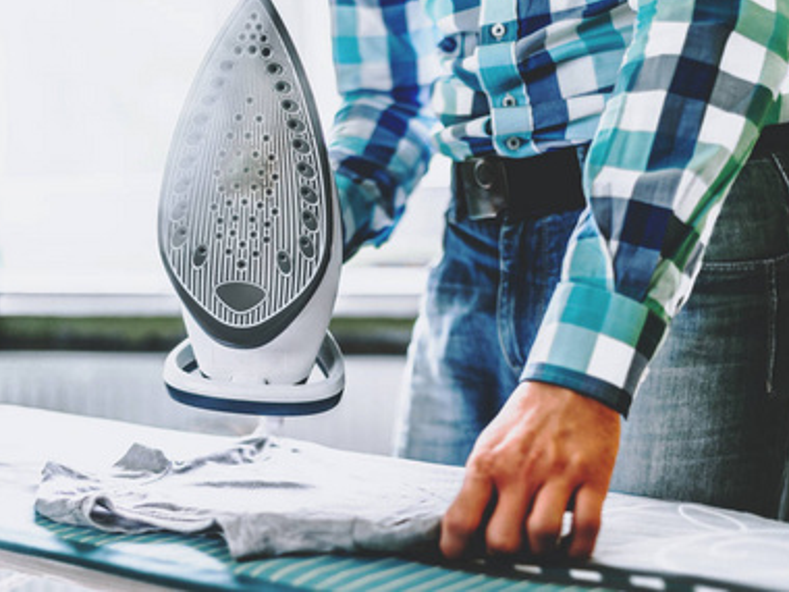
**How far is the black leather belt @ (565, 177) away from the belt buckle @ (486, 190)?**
8.1 cm

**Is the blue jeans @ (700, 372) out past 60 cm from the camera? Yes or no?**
yes

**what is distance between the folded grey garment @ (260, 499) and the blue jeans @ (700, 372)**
35.9 cm

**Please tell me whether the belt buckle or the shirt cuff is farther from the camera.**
the belt buckle

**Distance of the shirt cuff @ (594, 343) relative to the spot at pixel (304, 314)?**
23.5 cm

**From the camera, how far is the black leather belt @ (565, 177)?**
130.4 cm

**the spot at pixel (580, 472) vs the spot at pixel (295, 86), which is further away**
the spot at pixel (295, 86)

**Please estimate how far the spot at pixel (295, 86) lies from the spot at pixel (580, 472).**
37.4 cm

